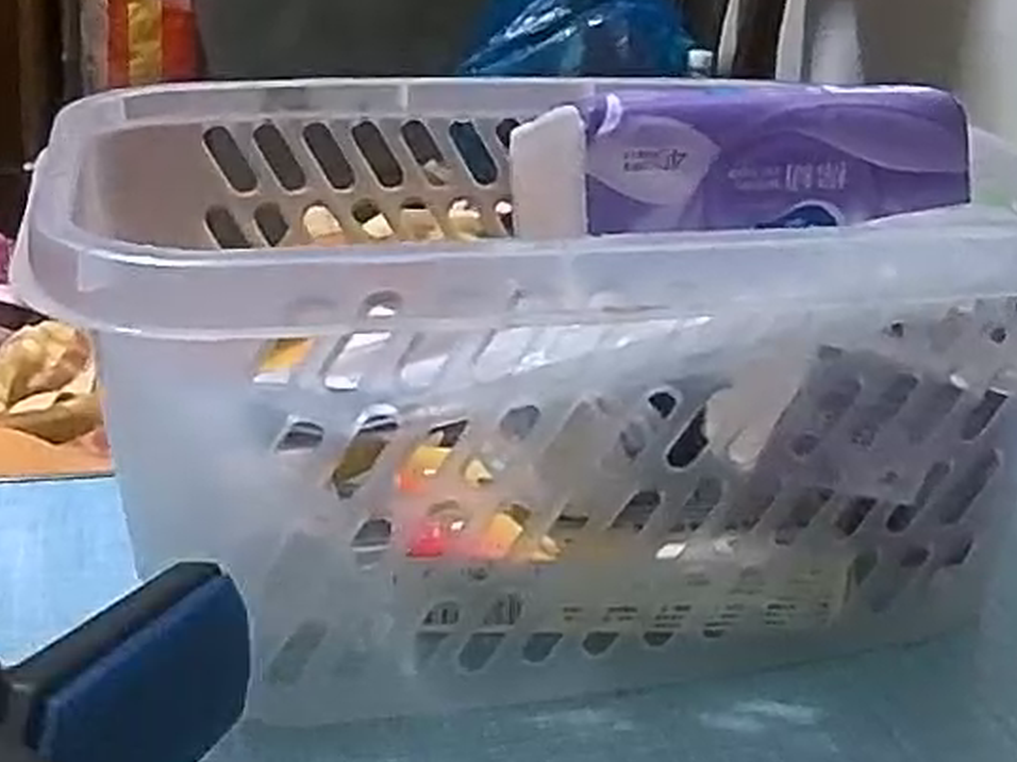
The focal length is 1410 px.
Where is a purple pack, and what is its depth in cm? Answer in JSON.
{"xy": [638, 157], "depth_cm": 37.6}
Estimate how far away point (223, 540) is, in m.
0.300
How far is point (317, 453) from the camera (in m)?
0.297
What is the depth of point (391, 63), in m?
2.754
